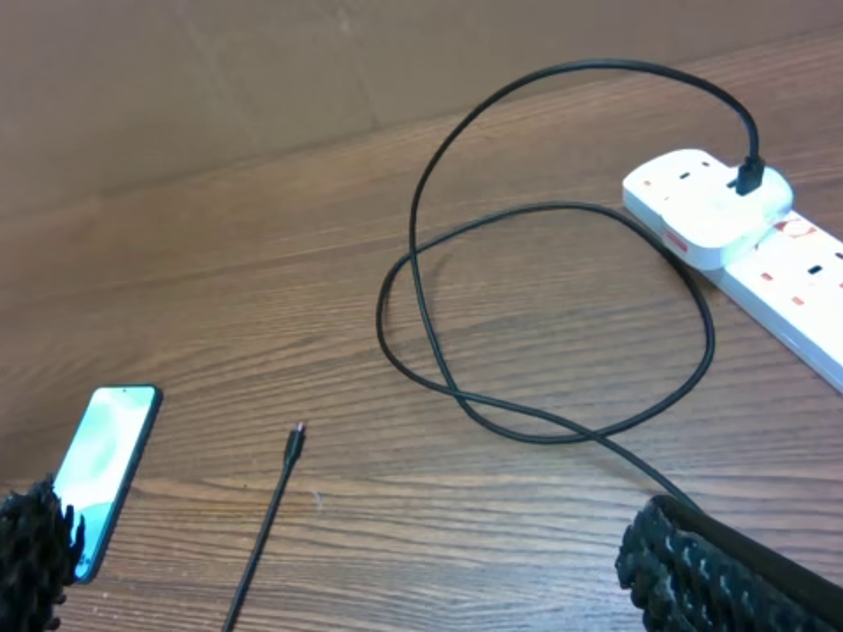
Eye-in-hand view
the phone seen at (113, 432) sideways correction ... 21 cm to the left
depth of the phone ... 48 cm
